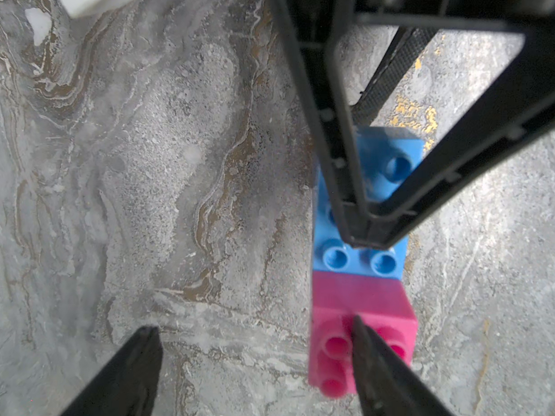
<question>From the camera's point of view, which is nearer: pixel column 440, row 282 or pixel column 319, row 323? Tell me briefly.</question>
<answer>Pixel column 319, row 323, by the look of it.</answer>
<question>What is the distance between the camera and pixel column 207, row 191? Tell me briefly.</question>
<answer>Its depth is about 19.3 cm.</answer>
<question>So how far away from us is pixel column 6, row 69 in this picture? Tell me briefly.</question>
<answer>The camera is 17.9 cm from pixel column 6, row 69.</answer>
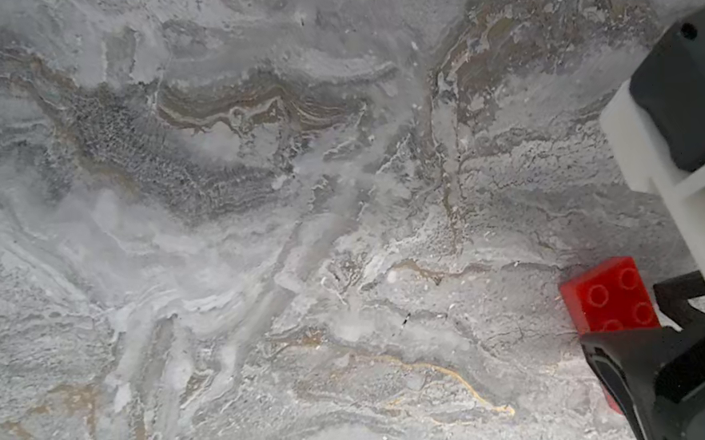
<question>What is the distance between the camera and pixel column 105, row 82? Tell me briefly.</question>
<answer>Its depth is about 25.6 cm.</answer>
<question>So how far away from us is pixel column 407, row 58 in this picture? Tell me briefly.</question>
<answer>The camera is 25.4 cm from pixel column 407, row 58.</answer>
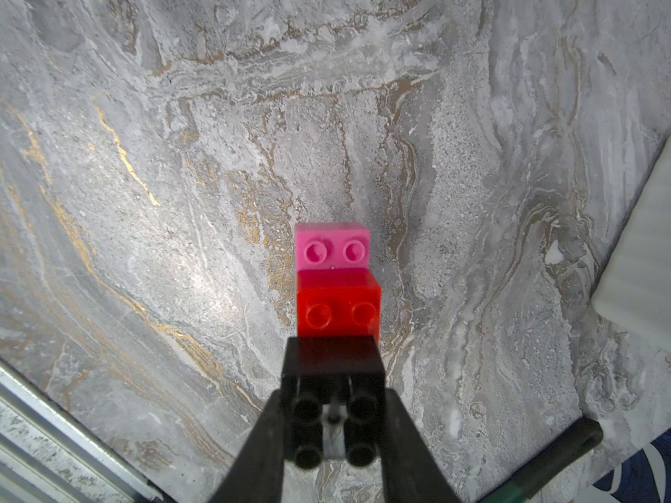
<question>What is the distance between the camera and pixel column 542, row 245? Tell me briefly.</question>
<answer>Its depth is about 26.1 cm.</answer>
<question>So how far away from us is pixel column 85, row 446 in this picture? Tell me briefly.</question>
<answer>The camera is 22.4 cm from pixel column 85, row 446.</answer>
